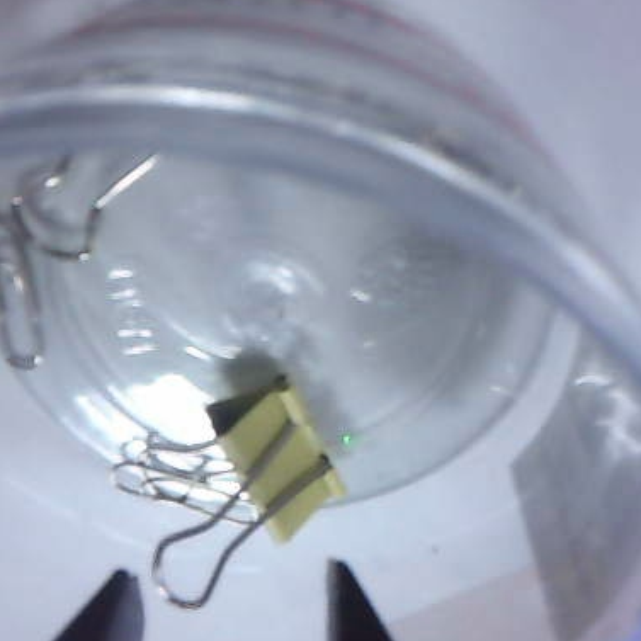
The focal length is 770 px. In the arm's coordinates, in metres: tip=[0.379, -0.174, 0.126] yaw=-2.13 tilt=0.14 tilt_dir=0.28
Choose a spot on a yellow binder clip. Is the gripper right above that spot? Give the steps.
Yellow binder clip: at (277, 458)
Going straight down, the gripper lands at: (284, 396)
Offset right in the image ≈ -0.001 m
Offset up in the image ≈ -0.012 m
Image right, in the arm's axes = (cos(yaw), sin(yaw)) = (cos(-2.13), sin(-2.13)) = (-0.531, -0.848)
Image up, in the arm's axes = (-sin(yaw), cos(yaw)) = (0.848, -0.531)
Move = offset right × image right + offset up × image up = -0.001 × (-0.531, -0.848) + (-0.012) × (0.848, -0.531) = (-0.010, 0.007) m
Target = tip + move = (0.379, -0.174) + (-0.010, 0.007) = (0.369, -0.167) m
Distance to move = √((-0.010)² + 0.007²) = 0.012 m
Lined up (within 0.02 m)? 0.012 < 0.02, so yes
